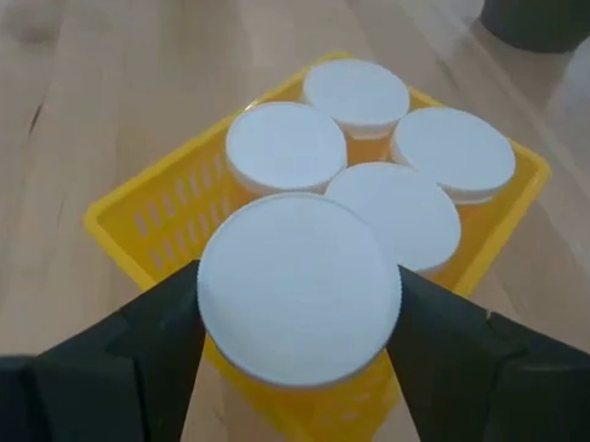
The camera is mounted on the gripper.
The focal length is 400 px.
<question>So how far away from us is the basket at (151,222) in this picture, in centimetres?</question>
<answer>16.1 centimetres, roughly.</answer>
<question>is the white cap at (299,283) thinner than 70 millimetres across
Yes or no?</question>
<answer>yes</answer>
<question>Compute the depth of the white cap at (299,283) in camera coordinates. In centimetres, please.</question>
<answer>Close to 9.3 centimetres.</answer>
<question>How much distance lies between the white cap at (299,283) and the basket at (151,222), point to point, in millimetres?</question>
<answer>Just about 87 millimetres.</answer>
